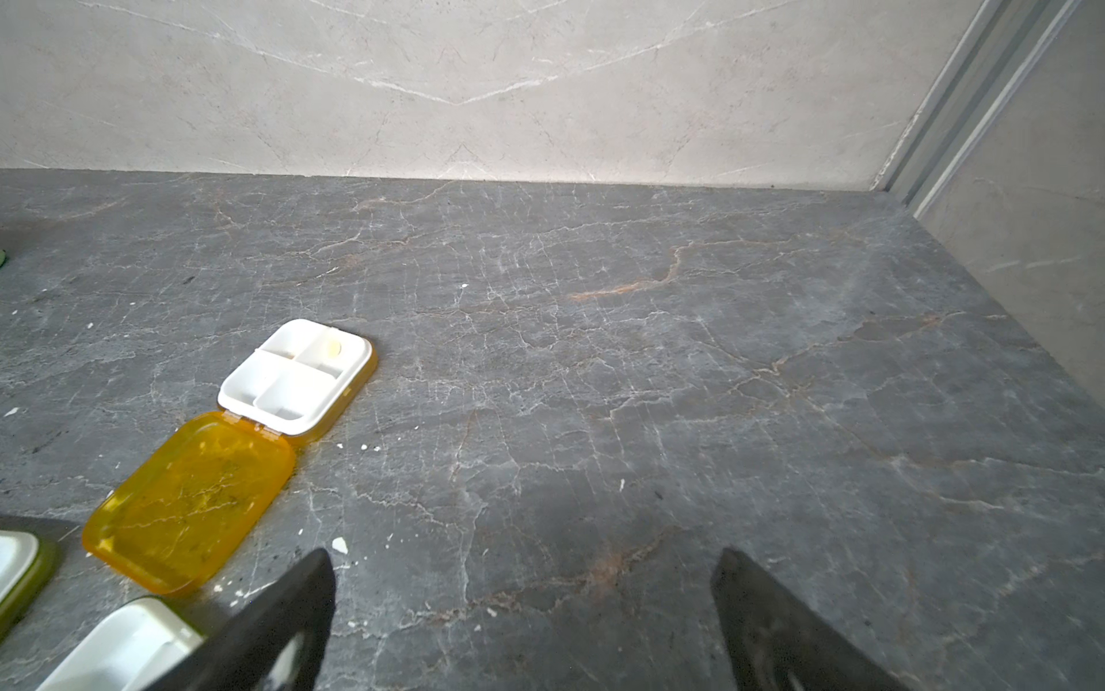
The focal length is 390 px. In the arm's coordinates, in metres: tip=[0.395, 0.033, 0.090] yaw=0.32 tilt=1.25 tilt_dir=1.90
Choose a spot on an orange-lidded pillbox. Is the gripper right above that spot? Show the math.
Orange-lidded pillbox: at (296, 374)
Spot straight below the gripper: (538, 640)
Gap right in the picture ≈ -0.138 m
Gap up in the picture ≈ 0.112 m
Picture right, in the arm's axes = (cos(yaw), sin(yaw)) = (cos(0.32), sin(0.32)) = (0.949, 0.315)
Picture up, in the arm's axes = (-sin(yaw), cos(yaw)) = (-0.315, 0.949)
Move = gap right × picture right + gap up × picture up = -0.138 × (0.949, 0.315) + 0.112 × (-0.315, 0.949) = (-0.166, 0.063) m
New position = tip + move = (0.395, 0.033) + (-0.166, 0.063) = (0.229, 0.096) m
Length of the move = √((-0.166)² + 0.063²) = 0.178 m
Lined up (within 0.02 m)? 0.178 ≥ 0.02, so no
